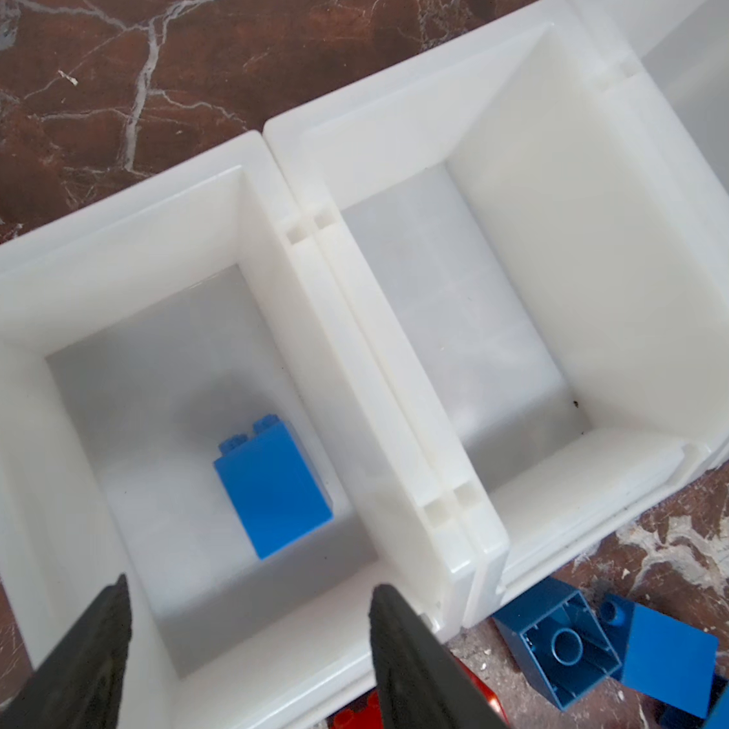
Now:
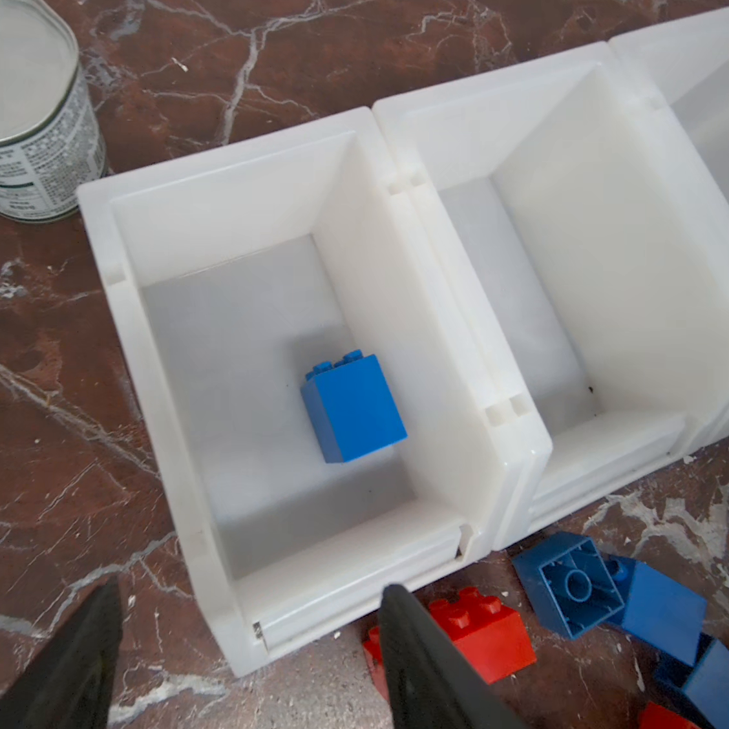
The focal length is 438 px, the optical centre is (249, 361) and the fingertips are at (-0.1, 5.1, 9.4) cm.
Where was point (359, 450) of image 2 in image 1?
[279, 542]
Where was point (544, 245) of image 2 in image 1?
[511, 241]
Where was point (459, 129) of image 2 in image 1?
[383, 131]
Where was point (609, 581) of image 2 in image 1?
[602, 636]
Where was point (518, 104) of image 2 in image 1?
[456, 88]
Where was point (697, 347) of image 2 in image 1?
[694, 367]
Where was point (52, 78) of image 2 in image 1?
out of view
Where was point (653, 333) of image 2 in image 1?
[641, 347]
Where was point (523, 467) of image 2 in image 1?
[477, 569]
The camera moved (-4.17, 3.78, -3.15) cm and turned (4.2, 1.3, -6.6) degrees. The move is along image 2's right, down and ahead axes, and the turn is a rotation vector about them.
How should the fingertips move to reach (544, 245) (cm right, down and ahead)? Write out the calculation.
In image 1: (511, 241)
Lens distortion: small
Corrected for the turn = (511, 241) rotated by (-4.2, -1.3, 6.6) degrees = (504, 305)
Parallax in y = 305 - 245 = 60 px
Pixels from centre = 305 - 361 = -56 px
Depth = (focal length * move down - pixels from centre * move ahead) / parallax = (438 * 3.78 - (-56) * (-3.15)) / 60 = (1655.64 - 176.4) / 60 = 1479.24 / 60 = 24.7 cm
Right of the camera: about 16.7 cm
Down from the camera: about -6.2 cm
From the fingertips = (right, down, depth) - fingertips = (16.7, -6.2, 24.7) - (-0.1, 5.1, 9.4) = (16.8, -11.3, 15.3) cm
Would closing now pinch that exact spot? no
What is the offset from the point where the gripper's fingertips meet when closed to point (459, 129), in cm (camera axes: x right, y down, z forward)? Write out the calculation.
In image 1: (383, 131)
Lens distortion: small
Corrected for the turn = (383, 131) rotated by (-4.2, -1.3, 6.6) degrees = (391, 187)
Parallax in x = 391 - 459 = -68 px
Pixels from centre = 391 - 249 = 142 px
Depth = (focal length * move right - pixels from centre * move ahead) / parallax = (438 * (-4.17) - 142 * (-3.15)) / (-68) = (-1826.46 - (-447.3)) / (-68) = -1379.16 / (-68) = 20.3 cm
Right of the camera: about 9.7 cm
Down from the camera: about -10.1 cm
From the fingertips = (right, down, depth) - fingertips = (9.7, -10.1, 20.3) - (-0.1, 5.1, 9.4) = (9.8, -15.2, 10.9) cm
Would closing now pinch that exact spot? no
